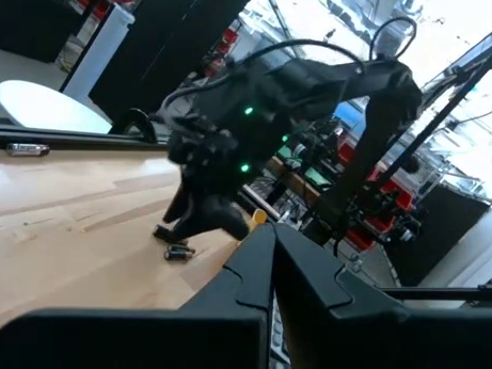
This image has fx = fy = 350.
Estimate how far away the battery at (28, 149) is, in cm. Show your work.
Physical size ≈ 4.8 cm
Opposite edges: (6, 149), (49, 149)
Apparent size = 49 - 6 = 43 px
Depth = focal length * physical size / apparent size = 350 * 4.8 / 43 = 39.1 cm
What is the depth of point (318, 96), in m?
0.40
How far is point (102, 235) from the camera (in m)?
0.39
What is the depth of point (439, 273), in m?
4.03
